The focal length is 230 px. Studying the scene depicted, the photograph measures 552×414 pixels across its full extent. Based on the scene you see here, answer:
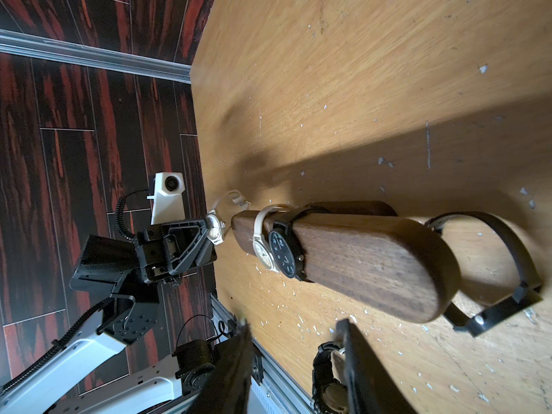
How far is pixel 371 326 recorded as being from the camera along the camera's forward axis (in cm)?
23.0

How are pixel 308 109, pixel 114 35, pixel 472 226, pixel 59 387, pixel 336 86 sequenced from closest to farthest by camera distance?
pixel 472 226 → pixel 336 86 → pixel 308 109 → pixel 59 387 → pixel 114 35

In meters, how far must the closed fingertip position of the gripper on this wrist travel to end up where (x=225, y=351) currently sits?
0.03

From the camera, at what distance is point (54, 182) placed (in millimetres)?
667

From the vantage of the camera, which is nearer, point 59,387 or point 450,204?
point 450,204

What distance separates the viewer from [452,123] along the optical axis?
0.15m

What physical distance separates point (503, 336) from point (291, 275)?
14.1 centimetres

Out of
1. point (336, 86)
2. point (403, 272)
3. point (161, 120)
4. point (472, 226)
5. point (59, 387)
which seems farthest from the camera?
point (161, 120)

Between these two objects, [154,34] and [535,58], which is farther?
[154,34]

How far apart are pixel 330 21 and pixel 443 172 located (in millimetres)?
181

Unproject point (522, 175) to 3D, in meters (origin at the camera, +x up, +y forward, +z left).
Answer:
(0.017, 0.121, -0.139)

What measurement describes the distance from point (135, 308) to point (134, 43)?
666mm

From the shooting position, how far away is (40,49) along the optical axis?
64.4 cm

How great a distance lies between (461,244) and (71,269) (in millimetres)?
876

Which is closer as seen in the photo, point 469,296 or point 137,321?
point 469,296

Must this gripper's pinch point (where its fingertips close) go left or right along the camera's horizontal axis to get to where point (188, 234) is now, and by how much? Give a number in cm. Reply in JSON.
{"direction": "left", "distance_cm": 12.2}

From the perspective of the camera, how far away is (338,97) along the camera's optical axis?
231 millimetres

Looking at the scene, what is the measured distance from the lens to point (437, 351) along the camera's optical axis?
0.572ft

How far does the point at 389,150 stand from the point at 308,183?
117mm

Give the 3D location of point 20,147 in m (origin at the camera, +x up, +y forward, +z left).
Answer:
(0.141, 0.639, 0.649)

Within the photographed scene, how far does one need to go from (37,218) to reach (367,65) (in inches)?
33.35

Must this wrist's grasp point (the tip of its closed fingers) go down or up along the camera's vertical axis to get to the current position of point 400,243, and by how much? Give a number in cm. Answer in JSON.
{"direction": "up", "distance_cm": 3.4}

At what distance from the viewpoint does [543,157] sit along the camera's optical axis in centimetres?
11.3

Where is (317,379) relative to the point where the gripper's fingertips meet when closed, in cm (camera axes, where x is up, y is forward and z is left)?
(-13.8, 17.3, -4.2)

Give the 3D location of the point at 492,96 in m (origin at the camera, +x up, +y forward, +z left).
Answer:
(0.061, 0.128, -0.129)

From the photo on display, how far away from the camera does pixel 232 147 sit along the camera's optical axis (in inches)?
19.94

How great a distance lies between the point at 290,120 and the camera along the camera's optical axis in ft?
1.02
